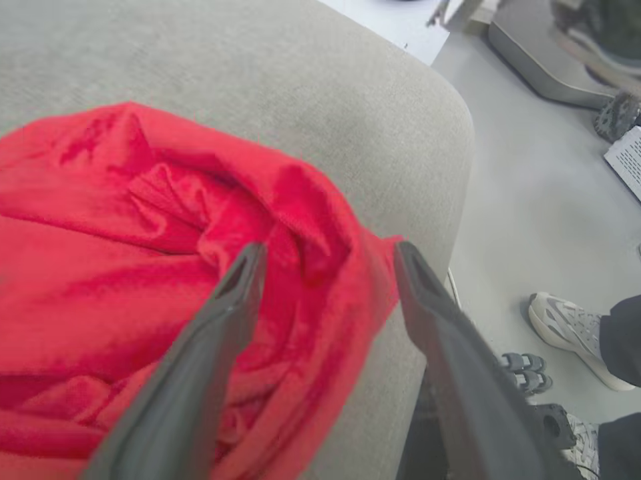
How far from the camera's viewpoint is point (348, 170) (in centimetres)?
23.3

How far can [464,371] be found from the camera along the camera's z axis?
0.062 m

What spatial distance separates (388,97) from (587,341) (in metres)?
0.641

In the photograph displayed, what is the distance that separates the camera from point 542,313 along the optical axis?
2.143ft

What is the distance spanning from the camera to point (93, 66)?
0.198 metres

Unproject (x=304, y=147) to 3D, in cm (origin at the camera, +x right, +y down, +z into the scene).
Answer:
(-1.1, -6.5, 22.7)

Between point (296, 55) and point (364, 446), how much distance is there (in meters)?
0.300

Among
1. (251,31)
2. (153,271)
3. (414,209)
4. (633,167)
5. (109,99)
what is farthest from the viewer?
(633,167)

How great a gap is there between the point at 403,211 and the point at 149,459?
209 mm

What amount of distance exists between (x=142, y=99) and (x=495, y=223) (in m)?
0.831

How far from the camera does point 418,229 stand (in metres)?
0.230

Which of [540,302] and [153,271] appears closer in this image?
[153,271]

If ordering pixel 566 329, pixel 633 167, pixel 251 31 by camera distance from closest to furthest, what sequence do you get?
1. pixel 251 31
2. pixel 566 329
3. pixel 633 167

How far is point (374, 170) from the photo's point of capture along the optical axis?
24.5 cm

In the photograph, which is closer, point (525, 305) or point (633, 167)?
point (525, 305)

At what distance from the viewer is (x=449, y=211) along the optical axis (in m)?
0.252

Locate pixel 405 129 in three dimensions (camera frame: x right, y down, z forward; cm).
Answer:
(7.7, -10.2, 29.1)

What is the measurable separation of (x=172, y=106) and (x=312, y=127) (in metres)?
0.094

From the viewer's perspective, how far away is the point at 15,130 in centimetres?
15.5

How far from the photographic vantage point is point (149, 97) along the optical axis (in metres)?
0.198

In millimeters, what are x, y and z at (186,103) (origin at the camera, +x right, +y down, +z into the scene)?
(-84, -86, 206)

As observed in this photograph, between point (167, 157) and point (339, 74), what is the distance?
8.17 inches
